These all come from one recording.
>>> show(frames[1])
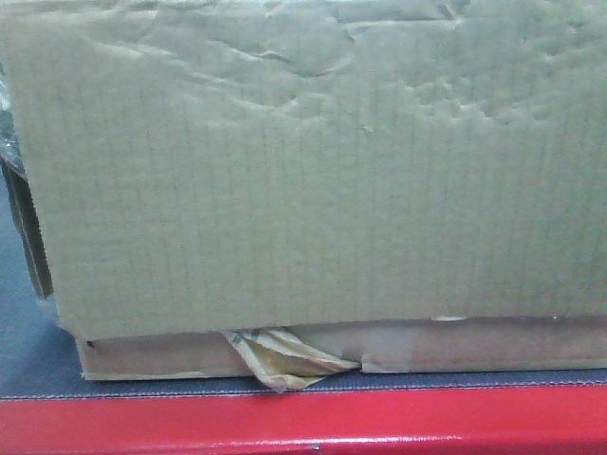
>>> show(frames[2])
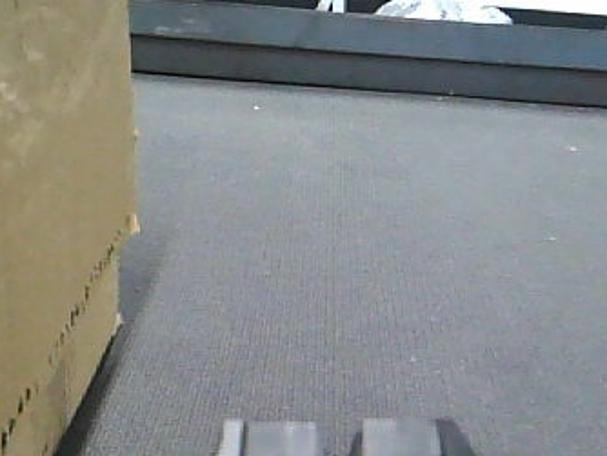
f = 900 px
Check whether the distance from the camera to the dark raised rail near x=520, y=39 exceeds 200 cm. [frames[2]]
No
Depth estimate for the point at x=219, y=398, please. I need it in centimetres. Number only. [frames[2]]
41.4
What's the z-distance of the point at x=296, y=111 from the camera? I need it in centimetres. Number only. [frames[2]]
93.4
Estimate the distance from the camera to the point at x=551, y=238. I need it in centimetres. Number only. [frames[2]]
61.9
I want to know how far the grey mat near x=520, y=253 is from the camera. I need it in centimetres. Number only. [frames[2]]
59.3
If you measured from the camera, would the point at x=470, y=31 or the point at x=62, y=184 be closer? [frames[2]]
point at x=62, y=184
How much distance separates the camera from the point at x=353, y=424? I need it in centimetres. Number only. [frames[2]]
40.6
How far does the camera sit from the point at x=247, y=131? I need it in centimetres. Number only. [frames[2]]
85.5
